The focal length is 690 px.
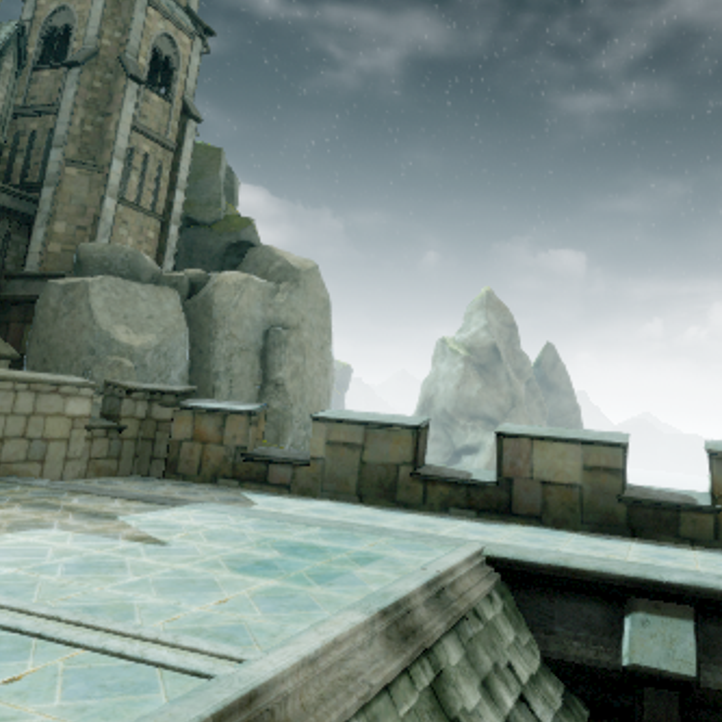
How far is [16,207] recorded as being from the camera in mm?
28283

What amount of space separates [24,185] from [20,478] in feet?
67.6

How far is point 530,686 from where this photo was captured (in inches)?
311

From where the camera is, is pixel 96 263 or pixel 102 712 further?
pixel 96 263

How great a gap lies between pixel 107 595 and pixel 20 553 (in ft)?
5.79

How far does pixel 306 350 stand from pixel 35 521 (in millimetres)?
24193

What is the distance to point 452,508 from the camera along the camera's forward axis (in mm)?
13237

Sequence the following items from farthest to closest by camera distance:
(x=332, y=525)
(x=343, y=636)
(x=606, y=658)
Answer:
1. (x=332, y=525)
2. (x=606, y=658)
3. (x=343, y=636)

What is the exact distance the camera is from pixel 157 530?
9.17 meters

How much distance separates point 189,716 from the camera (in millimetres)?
3979

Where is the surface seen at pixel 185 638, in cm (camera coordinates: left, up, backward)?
(114, -178, -514)

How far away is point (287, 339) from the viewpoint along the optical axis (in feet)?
104

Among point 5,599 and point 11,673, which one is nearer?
point 11,673

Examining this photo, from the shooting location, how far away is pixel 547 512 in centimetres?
1254

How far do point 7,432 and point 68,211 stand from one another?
18.2m

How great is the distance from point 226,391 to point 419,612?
23651 millimetres

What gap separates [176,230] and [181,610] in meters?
29.3

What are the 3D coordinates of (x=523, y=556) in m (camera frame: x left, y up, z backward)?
(-2.05, -2.33, -8.99)

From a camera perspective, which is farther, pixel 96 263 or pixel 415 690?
pixel 96 263

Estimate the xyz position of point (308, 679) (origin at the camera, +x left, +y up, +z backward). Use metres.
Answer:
(0.30, -1.95, -4.85)

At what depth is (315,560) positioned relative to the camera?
8.04 metres

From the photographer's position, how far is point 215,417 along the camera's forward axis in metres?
15.5

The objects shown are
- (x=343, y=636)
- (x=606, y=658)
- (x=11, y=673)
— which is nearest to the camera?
(x=11, y=673)
